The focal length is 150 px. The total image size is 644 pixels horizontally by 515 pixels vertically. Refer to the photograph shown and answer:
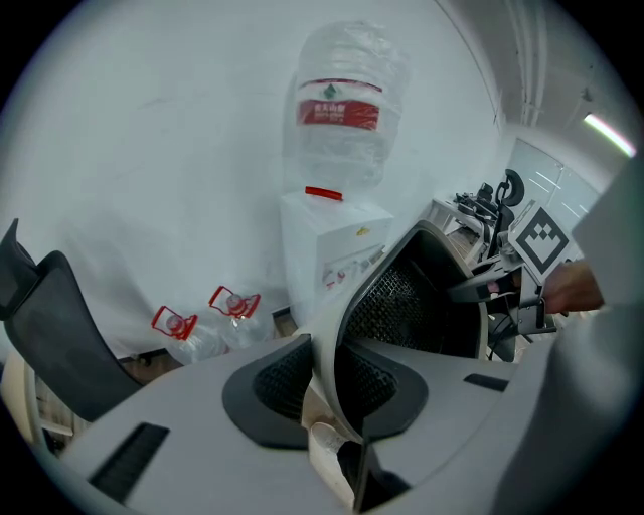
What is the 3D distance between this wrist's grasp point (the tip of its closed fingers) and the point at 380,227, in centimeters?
41.4

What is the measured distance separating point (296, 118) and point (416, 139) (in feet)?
2.465

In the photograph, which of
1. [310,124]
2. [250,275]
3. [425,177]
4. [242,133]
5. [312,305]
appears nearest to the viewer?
[310,124]

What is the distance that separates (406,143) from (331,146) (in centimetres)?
64.6

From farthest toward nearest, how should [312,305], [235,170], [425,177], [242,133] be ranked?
[425,177]
[312,305]
[235,170]
[242,133]

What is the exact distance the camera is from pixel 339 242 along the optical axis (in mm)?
395

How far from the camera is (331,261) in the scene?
17.10 inches

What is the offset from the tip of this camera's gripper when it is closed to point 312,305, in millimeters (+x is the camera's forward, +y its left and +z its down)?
(465, 45, 130)

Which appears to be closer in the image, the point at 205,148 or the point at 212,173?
the point at 205,148

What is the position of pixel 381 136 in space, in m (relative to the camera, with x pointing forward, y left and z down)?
(0.282, -0.139, -0.284)

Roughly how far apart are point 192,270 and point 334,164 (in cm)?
64.3

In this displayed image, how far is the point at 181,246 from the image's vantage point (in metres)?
0.435

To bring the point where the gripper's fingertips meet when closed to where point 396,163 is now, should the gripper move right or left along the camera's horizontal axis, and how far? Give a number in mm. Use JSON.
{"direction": "right", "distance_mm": 393}

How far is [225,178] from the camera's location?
0.398 m

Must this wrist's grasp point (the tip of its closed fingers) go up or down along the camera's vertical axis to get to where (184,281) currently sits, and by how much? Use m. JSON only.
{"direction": "down", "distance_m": 0.043}

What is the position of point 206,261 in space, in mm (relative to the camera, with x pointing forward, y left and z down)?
(521, 459, 10)

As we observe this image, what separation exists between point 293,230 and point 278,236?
17.9 centimetres

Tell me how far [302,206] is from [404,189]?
771mm

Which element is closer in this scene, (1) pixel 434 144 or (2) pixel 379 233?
(2) pixel 379 233

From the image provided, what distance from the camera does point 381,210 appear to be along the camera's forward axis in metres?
0.467

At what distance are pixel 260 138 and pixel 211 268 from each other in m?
0.521

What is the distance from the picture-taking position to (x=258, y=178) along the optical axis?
1.477ft

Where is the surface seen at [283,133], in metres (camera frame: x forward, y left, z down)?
(0.393, 0.123, -0.398)

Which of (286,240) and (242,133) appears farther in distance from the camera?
(286,240)

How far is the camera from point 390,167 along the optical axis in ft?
2.246

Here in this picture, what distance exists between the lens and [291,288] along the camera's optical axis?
755 millimetres

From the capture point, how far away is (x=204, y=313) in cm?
55.1
